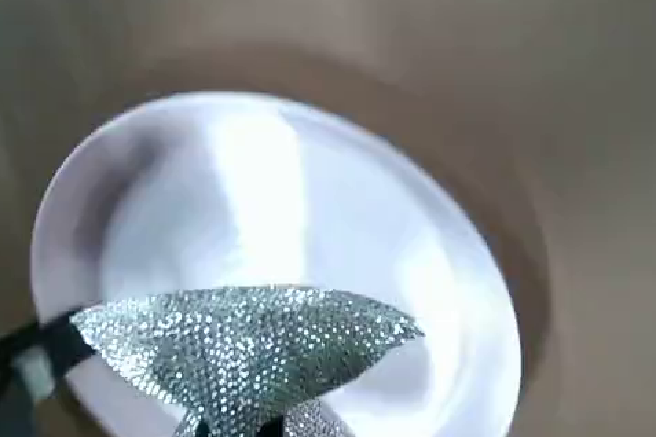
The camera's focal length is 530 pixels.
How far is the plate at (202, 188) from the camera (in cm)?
19.3
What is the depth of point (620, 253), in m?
0.164
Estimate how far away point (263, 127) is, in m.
0.183
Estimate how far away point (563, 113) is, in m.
0.153
